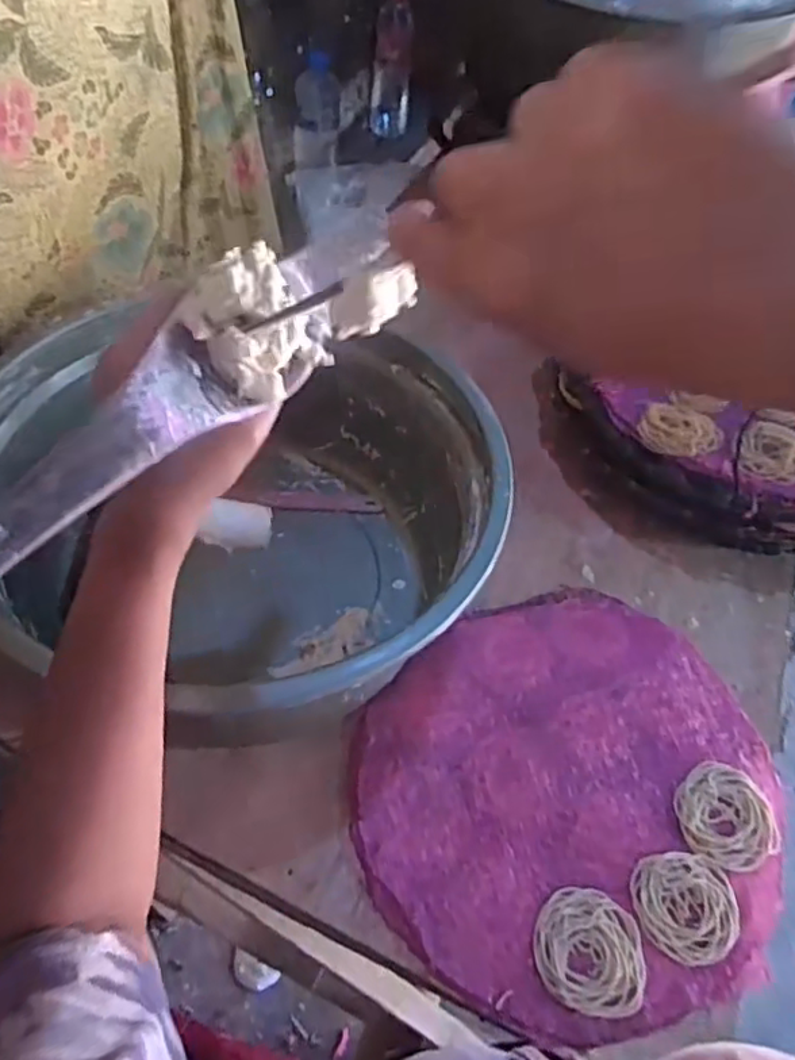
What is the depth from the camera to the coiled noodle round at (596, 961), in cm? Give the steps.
Opposite edges: (589, 888), (589, 1017)
Actual size across the line of sight: about 9.1 cm
Size in pixels = 1017 - 888 = 129 px
Focal length: about 760 px
Distance = focal length * actual size / size in pixels = 760 * 9.1 / 129 = 53.6 cm
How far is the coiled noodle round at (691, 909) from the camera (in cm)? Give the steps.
Opposite edges: (685, 852), (685, 967)
Actual size across the line of sight: about 8.4 cm
Size in pixels = 967 - 852 = 115 px
Distance = focal length * actual size / size in pixels = 760 * 8.4 / 115 = 55.5 cm
